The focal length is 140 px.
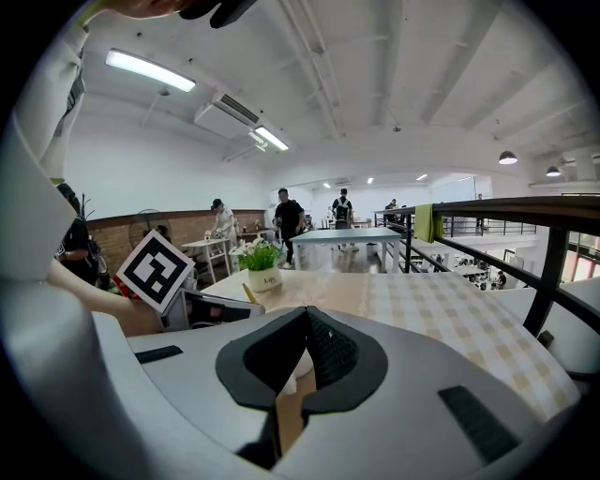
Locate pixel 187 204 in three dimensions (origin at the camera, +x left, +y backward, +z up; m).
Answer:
(2.344, -2.366, 0.686)

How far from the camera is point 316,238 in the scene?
1.521 m

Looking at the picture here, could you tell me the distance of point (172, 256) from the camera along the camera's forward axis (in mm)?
115

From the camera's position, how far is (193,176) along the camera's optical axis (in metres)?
2.415

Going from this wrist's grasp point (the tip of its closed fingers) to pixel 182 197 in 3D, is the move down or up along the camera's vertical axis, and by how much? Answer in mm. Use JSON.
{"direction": "up", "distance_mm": 876}

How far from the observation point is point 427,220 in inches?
29.89

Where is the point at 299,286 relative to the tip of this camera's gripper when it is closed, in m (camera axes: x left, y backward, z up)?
(0.002, -0.379, -0.117)

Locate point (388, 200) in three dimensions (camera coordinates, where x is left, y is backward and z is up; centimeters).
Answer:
(-334.3, -486.3, 148.5)

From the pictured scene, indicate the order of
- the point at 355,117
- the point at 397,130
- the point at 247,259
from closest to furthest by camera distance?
1. the point at 247,259
2. the point at 397,130
3. the point at 355,117

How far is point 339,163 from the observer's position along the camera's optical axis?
3.692m

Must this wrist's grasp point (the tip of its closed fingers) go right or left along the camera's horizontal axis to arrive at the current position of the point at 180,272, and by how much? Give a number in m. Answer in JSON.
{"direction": "left", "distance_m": 0.117}

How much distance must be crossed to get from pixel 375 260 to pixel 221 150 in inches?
172.71

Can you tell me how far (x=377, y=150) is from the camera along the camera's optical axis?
3262 mm

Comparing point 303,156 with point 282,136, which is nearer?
point 282,136

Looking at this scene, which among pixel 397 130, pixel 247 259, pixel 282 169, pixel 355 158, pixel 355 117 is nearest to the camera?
pixel 247 259

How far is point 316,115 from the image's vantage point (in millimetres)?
2620

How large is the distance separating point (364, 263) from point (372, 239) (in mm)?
1389

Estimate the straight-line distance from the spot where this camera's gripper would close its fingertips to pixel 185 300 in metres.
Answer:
0.115

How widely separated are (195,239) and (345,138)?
4.604 meters

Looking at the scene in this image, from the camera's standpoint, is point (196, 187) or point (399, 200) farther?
point (399, 200)

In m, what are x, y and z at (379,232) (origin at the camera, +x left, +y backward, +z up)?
(-0.899, -1.526, 0.075)

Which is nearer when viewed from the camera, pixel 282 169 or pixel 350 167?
pixel 350 167

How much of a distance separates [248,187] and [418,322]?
4.440 m

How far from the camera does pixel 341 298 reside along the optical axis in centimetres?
38.5

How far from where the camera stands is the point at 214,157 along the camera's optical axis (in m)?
2.782

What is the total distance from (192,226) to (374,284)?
3.293m

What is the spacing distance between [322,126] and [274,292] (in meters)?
4.029
